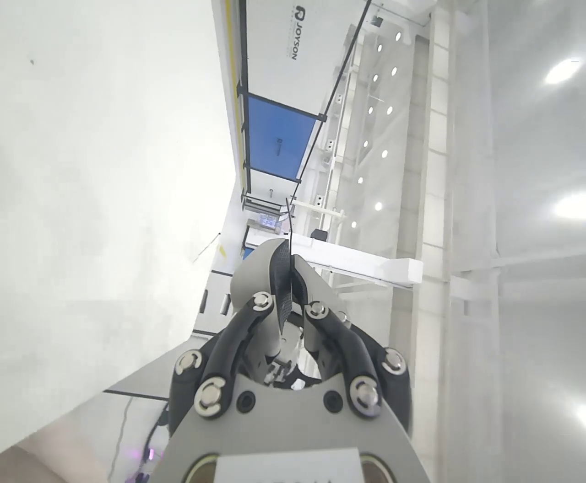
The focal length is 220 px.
Query: Please determine whether the point at (401, 176) is closer to the camera than the point at (512, 103). Answer yes or no.
Result: No
Query: Can you tell me which is farther away, the point at (401, 61) or the point at (421, 425)?
Result: The point at (401, 61) is the more distant one.
Query: The point at (522, 260) or the point at (275, 65), which one's closer?
Result: The nearer one is the point at (275, 65).
Query: How far from the camera would you say the point at (520, 327) is?
Result: 2.60m, roughly.
